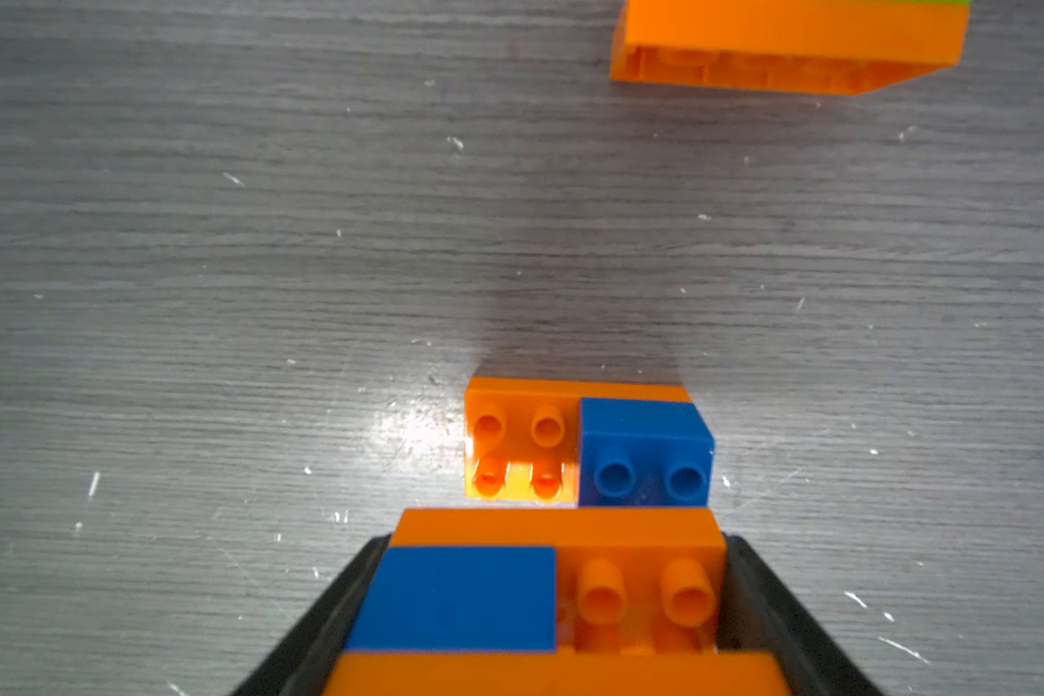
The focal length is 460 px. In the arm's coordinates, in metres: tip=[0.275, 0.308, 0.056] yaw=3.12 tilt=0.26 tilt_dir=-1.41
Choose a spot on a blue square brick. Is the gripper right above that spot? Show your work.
Blue square brick: at (450, 598)
Spot straight below the gripper: (570, 557)
Offset right in the picture ≈ -0.018 m
Offset up in the picture ≈ 0.009 m, after correcting for the viewing angle (in raw pixels, the point is below the landing spot)
Picture right, in the arm's axes = (cos(yaw), sin(yaw)) = (cos(3.12), sin(3.12)) = (-1.000, 0.022)
Picture up, in the arm's axes = (-sin(yaw), cos(yaw)) = (-0.022, -1.000)
Move = offset right × picture right + offset up × picture up = -0.018 × (-1.000, 0.022) + 0.009 × (-0.022, -1.000) = (0.018, -0.009) m
New position = tip + move = (0.275, 0.308) + (0.018, -0.009) = (0.293, 0.299) m
Length of the move = √(0.018² + (-0.009)²) = 0.02012 m
Lined up (within 0.02 m)? 0.02012 ≥ 0.02, so no
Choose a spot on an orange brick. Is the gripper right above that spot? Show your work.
Orange brick: at (743, 35)
Spot straight below the gripper: (570, 557)
Offset right in the picture ≈ 0.031 m
Offset up in the picture ≈ 0.097 m
Picture right, in the arm's axes = (cos(yaw), sin(yaw)) = (cos(3.12), sin(3.12)) = (-1.000, 0.022)
Picture up, in the arm's axes = (-sin(yaw), cos(yaw)) = (-0.022, -1.000)
Move = offset right × picture right + offset up × picture up = 0.031 × (-1.000, 0.022) + 0.097 × (-0.022, -1.000) = (-0.033, -0.096) m
New position = tip + move = (0.275, 0.308) + (-0.033, -0.096) = (0.242, 0.212) m
Length of the move = √((-0.033)² + (-0.096)²) = 0.102 m
Lined up (within 0.02 m)? 0.102 ≥ 0.02, so no
